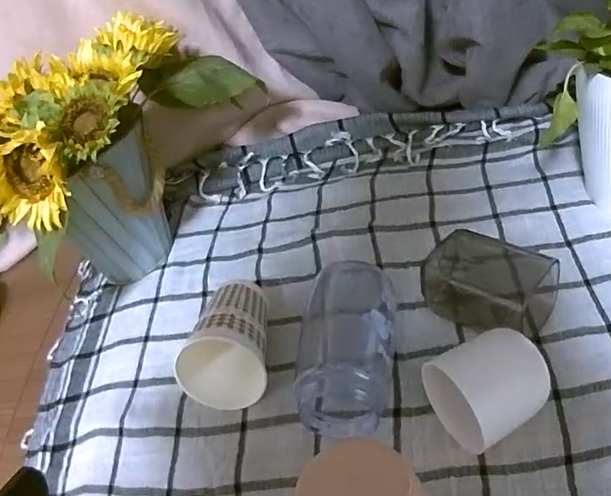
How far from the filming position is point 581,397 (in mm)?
319

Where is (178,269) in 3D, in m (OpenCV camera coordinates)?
(-0.141, 0.019, 0.574)

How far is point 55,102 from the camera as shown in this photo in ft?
1.388

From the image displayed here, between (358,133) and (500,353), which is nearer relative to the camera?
(500,353)

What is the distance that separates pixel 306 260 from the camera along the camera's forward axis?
51.9 centimetres

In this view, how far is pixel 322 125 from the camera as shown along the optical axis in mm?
637

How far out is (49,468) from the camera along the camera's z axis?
1.363 feet

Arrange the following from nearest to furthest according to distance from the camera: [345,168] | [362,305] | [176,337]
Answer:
[362,305], [176,337], [345,168]

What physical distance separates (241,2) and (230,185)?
23.1 centimetres

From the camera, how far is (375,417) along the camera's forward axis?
327 mm

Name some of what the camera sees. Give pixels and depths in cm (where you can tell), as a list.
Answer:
- white cup (485, 389): 28.5 cm
- clear plastic cup (346, 349)
- dark smoky cup (489, 278): 36.9 cm
- patterned paper cup (224, 345): 37.2 cm
- sunflower pot (116, 208): 52.0 cm

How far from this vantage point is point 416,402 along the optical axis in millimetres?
359

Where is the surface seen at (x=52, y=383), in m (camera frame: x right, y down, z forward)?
(-0.275, 0.125, 0.499)

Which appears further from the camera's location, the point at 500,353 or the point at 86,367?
the point at 86,367

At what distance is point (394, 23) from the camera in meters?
0.536

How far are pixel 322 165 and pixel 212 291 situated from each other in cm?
21.2

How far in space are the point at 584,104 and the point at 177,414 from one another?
0.441 metres

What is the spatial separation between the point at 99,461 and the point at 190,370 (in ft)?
0.421
